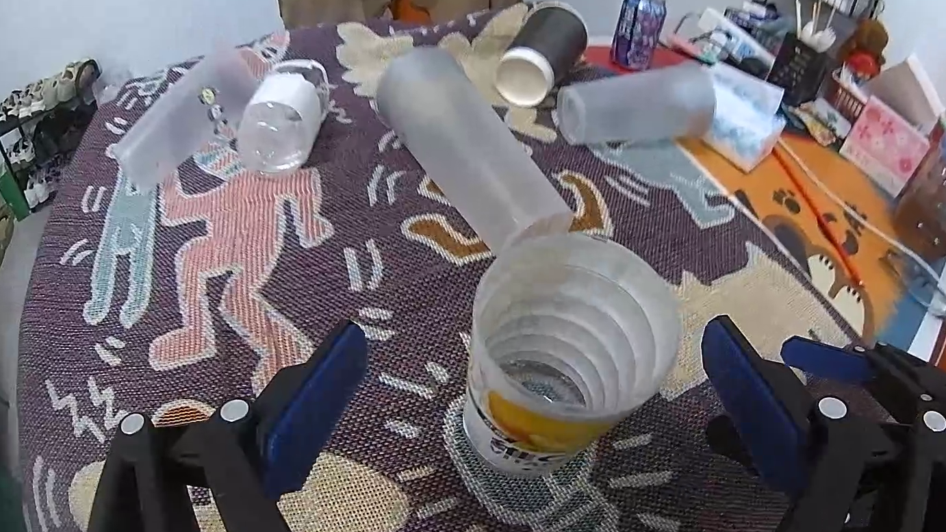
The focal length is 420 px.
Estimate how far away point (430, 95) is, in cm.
30.9
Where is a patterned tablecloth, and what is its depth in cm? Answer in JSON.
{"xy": [258, 244], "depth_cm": 25.9}
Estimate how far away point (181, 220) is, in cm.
25.5
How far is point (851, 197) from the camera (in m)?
0.465
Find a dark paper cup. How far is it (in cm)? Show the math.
Position in the image: (543, 53)
Opposite edges: (513, 38), (568, 72)
Apparent size = √((568 - 513)² + (72 - 38)²) = 65 px
Real size ≈ 7.1 cm
Depth = focal length × real size / apparent size = 420 × 7.1 / 65 = 45.9 cm
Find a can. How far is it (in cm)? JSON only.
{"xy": [638, 29], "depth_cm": 54.1}
